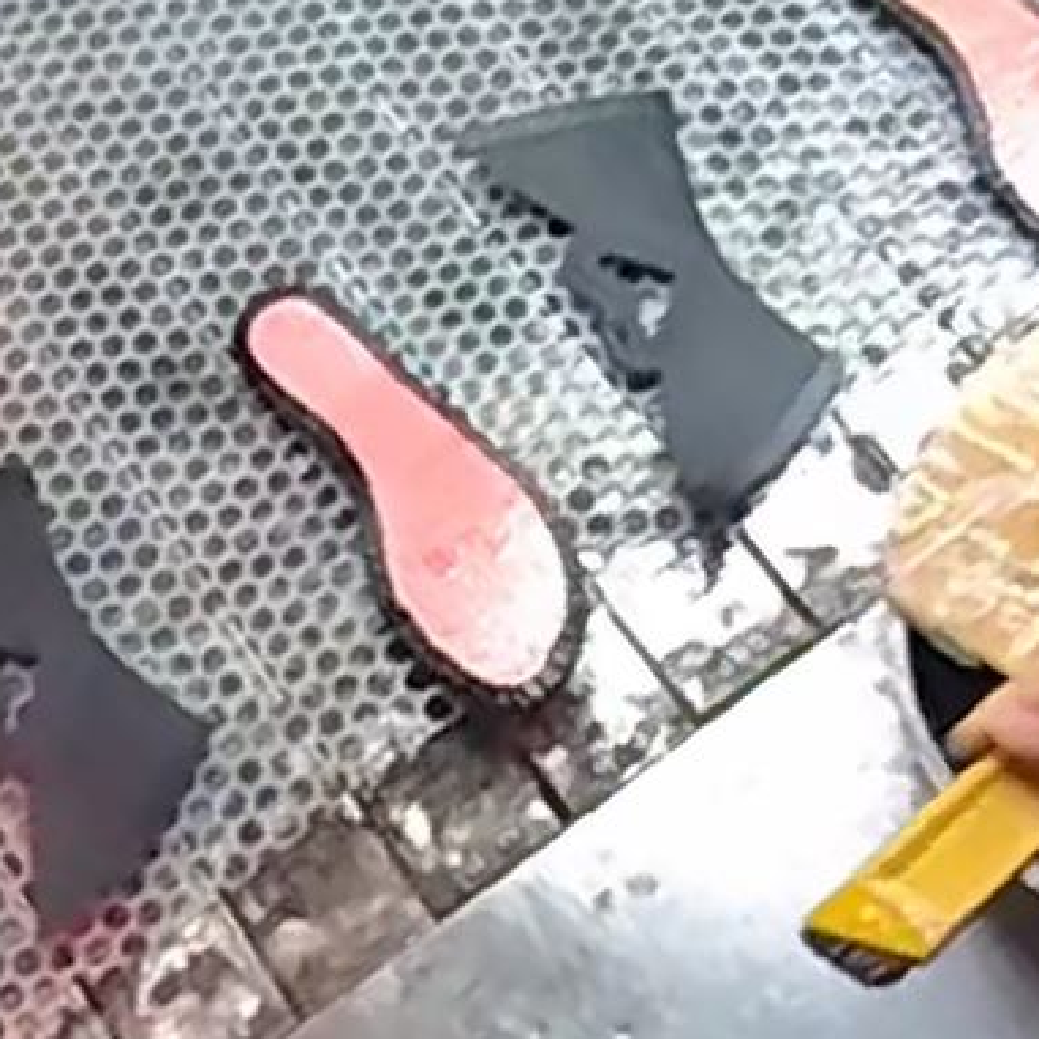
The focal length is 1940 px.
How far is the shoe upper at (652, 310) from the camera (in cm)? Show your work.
Opposite edges: (557, 105), (783, 472)
Physical size ≈ 19.2 cm
Size in pixels = √((783 − 557)² + (472 − 105)²) = 431 px
Distance from the camera = focal length × physical size / size in pixels = 1940 × 19.2 / 431 = 86.4 cm
